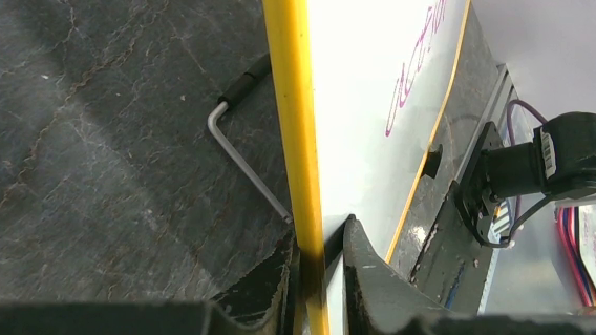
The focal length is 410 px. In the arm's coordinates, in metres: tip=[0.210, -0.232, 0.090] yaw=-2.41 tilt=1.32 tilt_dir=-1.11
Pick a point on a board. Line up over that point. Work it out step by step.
Board: at (367, 0)
Where the gripper would land: (199, 256)
Gap right in the image ≈ -0.037 m (measured parallel to the ground, though from here the point appears right of the landing spot)
Gap up in the image ≈ 0.045 m
Image right, in the arm's axes = (cos(yaw), sin(yaw)) = (cos(-2.41), sin(-2.41)) = (-0.744, -0.668)
Image up, in the arm's axes = (-sin(yaw), cos(yaw)) = (0.668, -0.744)
Move = gap right × image right + gap up × image up = -0.037 × (-0.744, -0.668) + 0.045 × (0.668, -0.744) = (0.058, -0.009) m
New position = tip + move = (0.210, -0.232) + (0.058, -0.009) = (0.268, -0.241) m
Distance to move = √(0.058² + (-0.009)²) = 0.059 m
Lined up before the move (within 0.02 m)? 0.059 ≥ 0.02, so no
